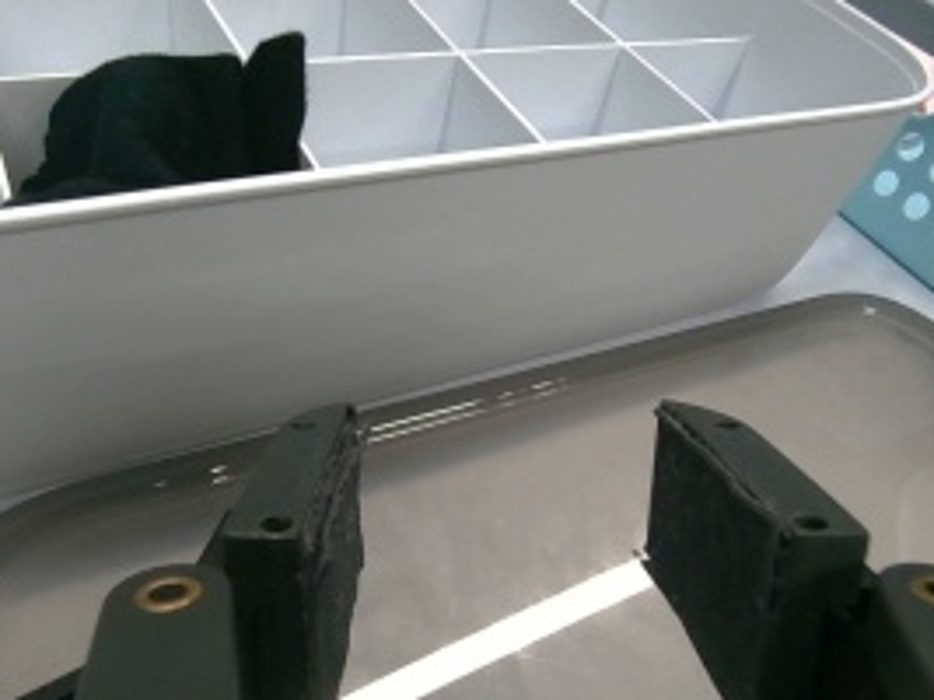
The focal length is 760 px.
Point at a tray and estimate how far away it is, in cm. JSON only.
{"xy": [508, 435], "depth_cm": 20.1}
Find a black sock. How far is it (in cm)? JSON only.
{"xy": [173, 113], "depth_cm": 16.0}
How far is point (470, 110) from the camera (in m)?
0.21
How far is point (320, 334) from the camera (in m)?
0.16
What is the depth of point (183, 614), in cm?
6.4
